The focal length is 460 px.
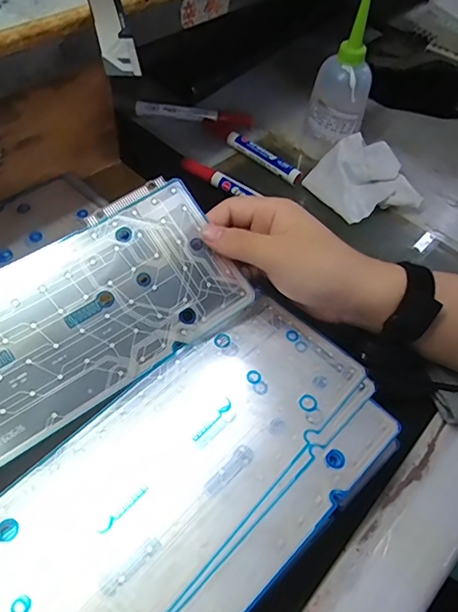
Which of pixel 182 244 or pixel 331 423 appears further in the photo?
pixel 182 244

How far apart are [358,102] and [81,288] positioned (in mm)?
356

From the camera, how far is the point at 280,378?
12.75 inches

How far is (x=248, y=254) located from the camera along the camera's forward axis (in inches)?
12.82

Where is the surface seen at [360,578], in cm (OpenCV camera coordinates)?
(8.2, 17.0, 29.3)

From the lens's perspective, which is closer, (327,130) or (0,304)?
(0,304)

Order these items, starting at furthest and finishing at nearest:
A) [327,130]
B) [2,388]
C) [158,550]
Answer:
1. [327,130]
2. [2,388]
3. [158,550]

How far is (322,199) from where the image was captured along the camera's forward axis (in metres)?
0.506

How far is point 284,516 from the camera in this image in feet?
0.889

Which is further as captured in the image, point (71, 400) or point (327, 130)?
point (327, 130)

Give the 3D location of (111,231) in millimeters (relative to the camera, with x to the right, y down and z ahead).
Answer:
(-84, -53, 331)

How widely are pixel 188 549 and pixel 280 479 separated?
65 millimetres

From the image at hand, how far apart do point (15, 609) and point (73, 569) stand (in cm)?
3.0

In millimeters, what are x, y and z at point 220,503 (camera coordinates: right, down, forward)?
(-5, 114, 272)

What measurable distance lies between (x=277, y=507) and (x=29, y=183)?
36.0 cm

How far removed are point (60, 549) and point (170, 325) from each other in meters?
0.147

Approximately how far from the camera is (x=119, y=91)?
57.0cm

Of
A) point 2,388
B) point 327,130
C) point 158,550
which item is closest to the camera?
point 158,550

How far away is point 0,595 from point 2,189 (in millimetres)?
325

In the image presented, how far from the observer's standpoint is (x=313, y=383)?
0.324 meters

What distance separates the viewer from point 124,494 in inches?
10.68

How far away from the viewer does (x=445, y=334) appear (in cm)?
33.8

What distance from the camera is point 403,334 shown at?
33.9 centimetres
